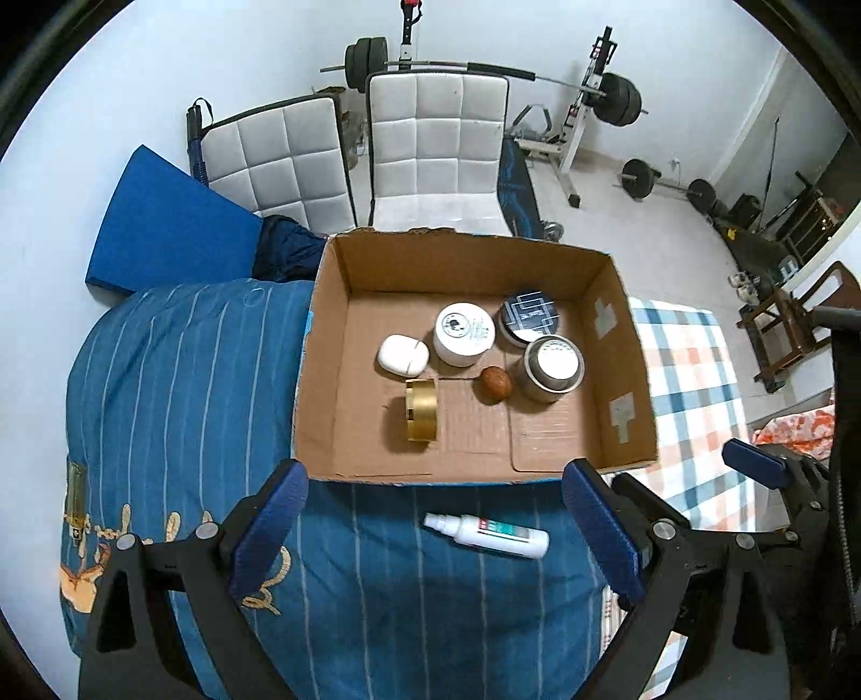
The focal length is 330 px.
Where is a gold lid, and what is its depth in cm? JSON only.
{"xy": [423, 410], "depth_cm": 30.6}
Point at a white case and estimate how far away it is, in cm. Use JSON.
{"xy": [403, 354], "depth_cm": 35.6}
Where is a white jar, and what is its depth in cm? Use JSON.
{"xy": [465, 335], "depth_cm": 35.5}
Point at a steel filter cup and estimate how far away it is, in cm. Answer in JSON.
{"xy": [551, 368], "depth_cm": 32.5}
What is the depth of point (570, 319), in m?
0.404
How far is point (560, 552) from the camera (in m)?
0.301
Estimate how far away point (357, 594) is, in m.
0.276
